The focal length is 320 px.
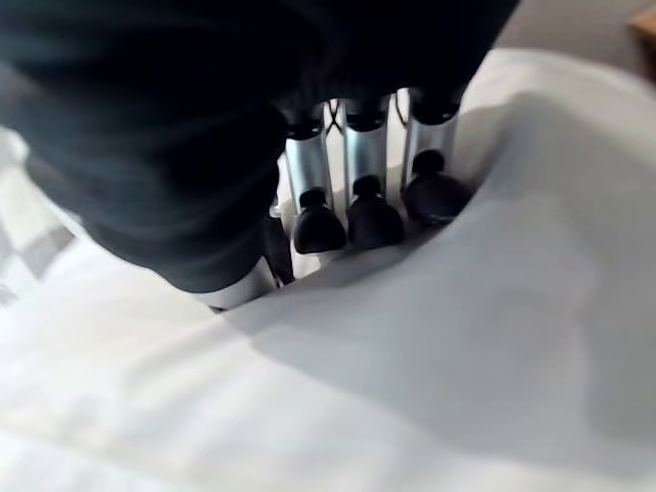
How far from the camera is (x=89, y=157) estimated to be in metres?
0.103

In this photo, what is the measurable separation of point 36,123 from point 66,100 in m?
0.013

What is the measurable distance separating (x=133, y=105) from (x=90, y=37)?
1.8cm

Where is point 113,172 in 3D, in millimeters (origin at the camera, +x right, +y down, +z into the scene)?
(-67, -30, 109)

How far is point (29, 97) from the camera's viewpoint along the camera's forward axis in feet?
0.213

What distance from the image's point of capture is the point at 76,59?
0.073 metres

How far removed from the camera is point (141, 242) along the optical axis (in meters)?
0.110

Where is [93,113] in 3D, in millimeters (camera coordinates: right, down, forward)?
(-62, -42, 93)

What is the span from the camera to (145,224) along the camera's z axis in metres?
0.121

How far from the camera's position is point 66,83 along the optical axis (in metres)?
0.072

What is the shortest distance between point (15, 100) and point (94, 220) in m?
0.049

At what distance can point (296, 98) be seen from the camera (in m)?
0.117

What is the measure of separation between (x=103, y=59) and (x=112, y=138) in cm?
2.3

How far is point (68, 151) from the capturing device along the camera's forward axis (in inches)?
3.35

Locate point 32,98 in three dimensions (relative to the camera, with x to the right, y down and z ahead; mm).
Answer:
(-57, -33, 65)

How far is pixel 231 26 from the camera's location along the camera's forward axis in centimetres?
8.9
